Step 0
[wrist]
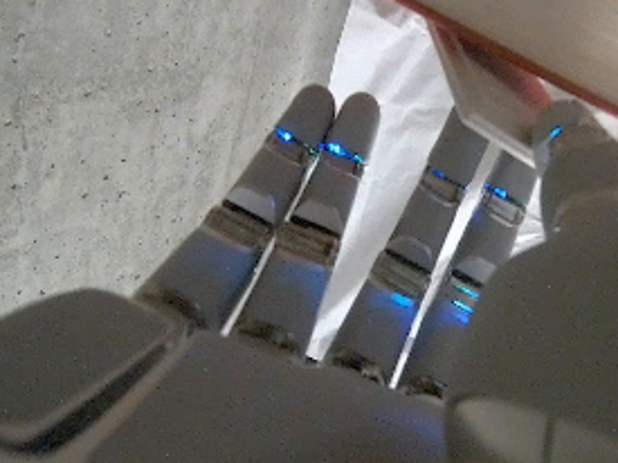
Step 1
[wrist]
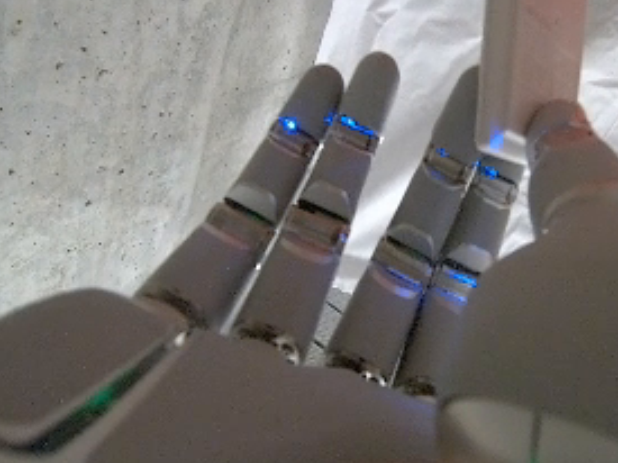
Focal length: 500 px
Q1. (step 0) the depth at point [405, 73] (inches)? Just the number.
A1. 33.7

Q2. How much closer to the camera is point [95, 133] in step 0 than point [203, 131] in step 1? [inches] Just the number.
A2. 10.8

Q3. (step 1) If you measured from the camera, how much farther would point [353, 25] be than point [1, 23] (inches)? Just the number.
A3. 14.1

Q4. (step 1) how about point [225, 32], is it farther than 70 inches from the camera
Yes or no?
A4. no

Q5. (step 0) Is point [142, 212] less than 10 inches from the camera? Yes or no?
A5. no

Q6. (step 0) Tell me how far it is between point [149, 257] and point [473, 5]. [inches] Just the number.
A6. 28.5

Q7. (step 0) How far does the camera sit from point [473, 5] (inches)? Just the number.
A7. 5.7

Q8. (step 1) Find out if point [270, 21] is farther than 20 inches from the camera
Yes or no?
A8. yes

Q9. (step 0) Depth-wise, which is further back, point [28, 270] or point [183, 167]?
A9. point [183, 167]

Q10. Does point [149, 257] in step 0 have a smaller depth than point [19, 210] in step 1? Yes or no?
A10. no

